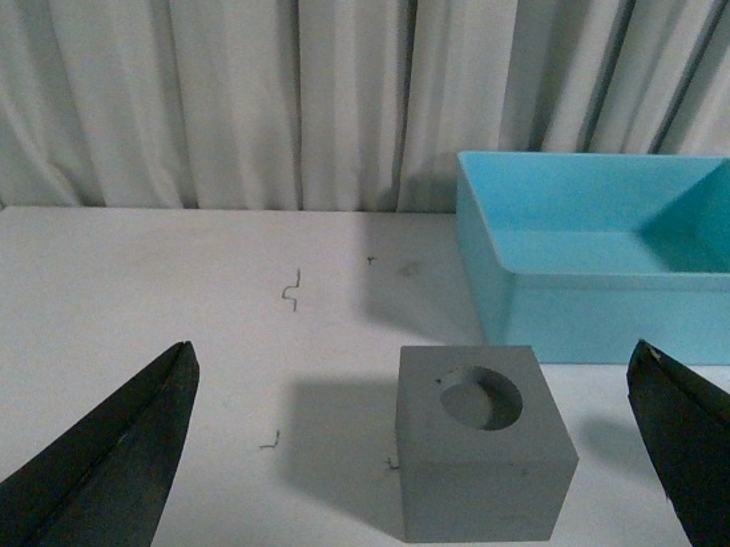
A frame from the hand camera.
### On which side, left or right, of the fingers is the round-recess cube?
Right.

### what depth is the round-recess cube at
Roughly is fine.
Looks like 11 inches.

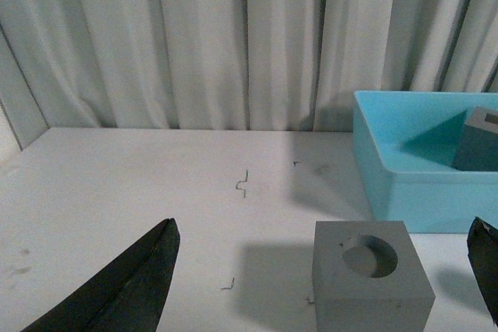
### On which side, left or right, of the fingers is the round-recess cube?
Right.

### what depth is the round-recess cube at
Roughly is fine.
Looks like 11 inches.

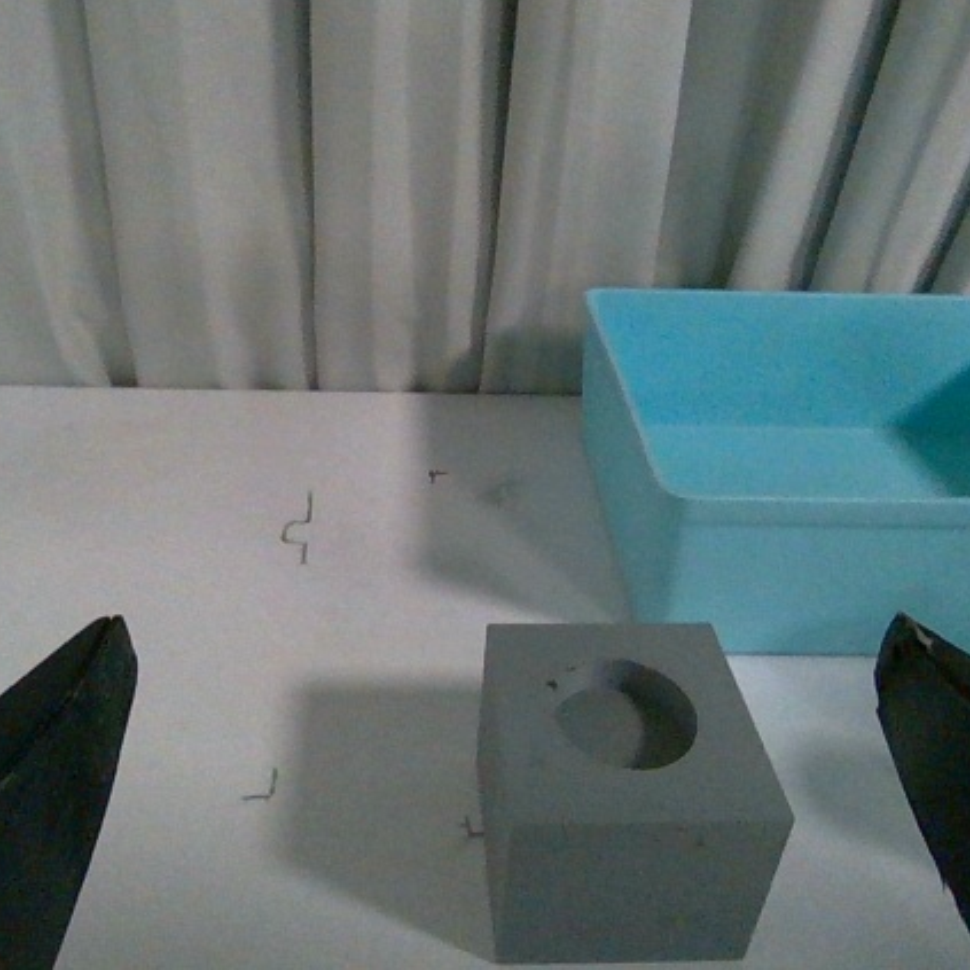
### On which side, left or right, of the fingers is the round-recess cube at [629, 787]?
Right.

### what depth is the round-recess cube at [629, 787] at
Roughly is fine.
Looks like 11 inches.

